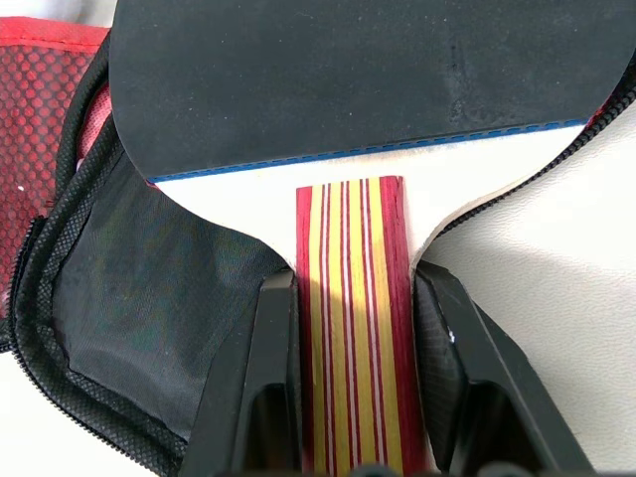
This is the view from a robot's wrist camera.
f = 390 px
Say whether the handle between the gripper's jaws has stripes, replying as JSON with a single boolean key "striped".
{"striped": true}
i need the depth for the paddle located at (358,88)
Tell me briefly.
That's 3.9 in.
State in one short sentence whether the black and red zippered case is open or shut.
The zippered case is open.
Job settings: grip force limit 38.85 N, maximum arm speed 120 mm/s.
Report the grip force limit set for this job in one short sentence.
The grip force limit is 38.85 N.
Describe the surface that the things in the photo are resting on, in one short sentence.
They are resting on a white, lightly textured surface.
